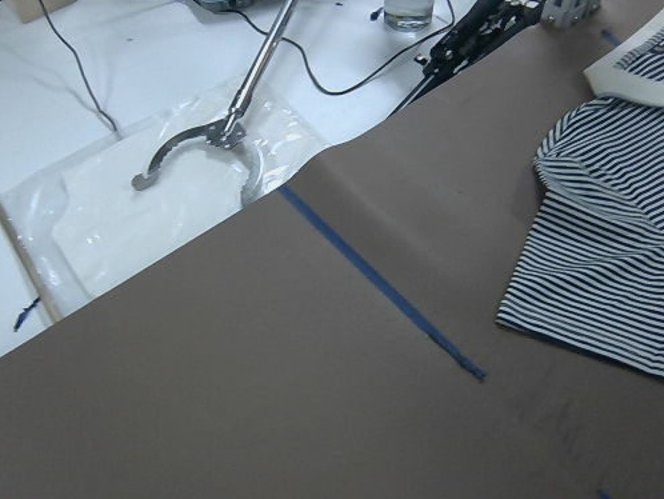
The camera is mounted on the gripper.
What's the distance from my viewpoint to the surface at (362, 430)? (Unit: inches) approximately 17.7 in
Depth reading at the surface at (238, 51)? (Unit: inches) approximately 34.7 in
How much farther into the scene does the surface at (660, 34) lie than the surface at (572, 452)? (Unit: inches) approximately 9.6 in
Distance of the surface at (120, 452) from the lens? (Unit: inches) approximately 17.5 in
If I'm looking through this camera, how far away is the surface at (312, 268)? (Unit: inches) approximately 21.0 in
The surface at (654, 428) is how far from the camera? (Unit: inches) approximately 17.6 in
